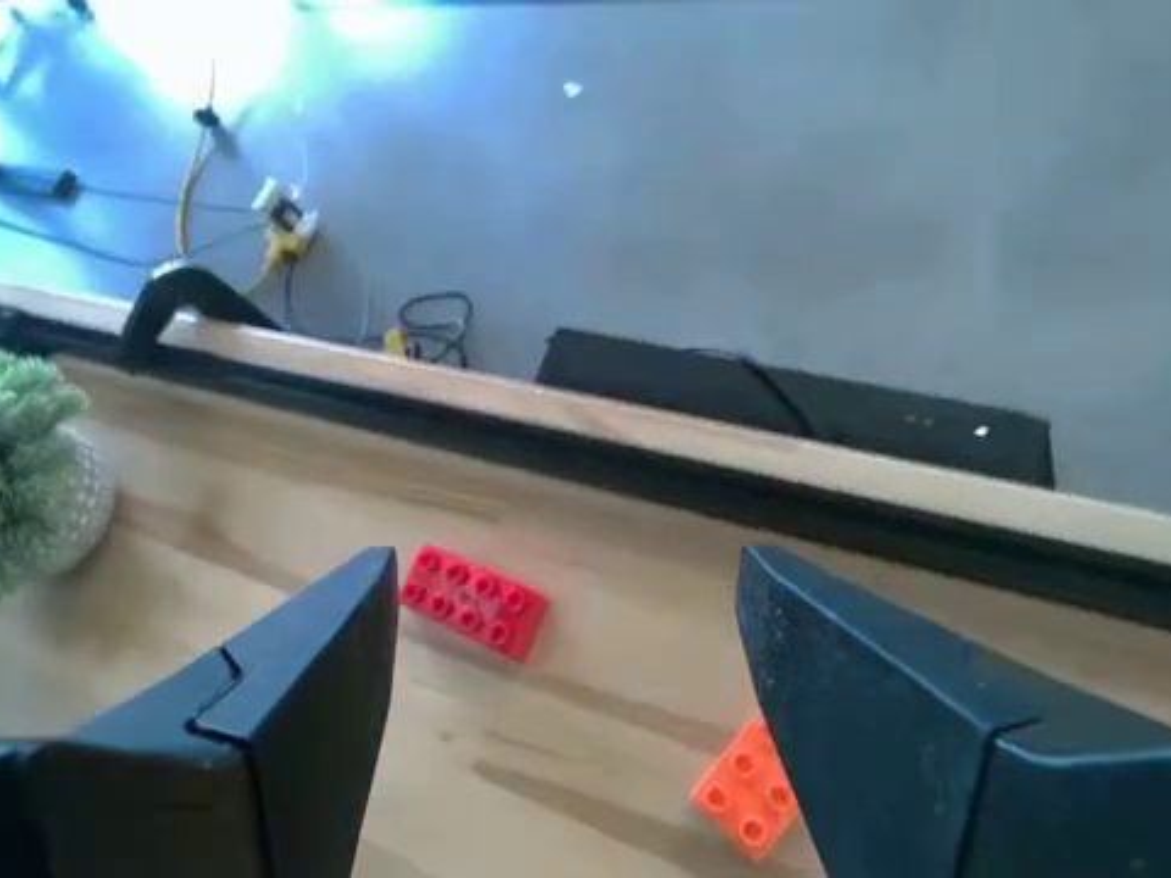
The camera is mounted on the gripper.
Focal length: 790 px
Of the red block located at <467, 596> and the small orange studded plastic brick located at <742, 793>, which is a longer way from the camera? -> the red block
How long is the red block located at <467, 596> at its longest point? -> 6.6 cm
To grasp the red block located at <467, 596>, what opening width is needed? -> 3.1 cm
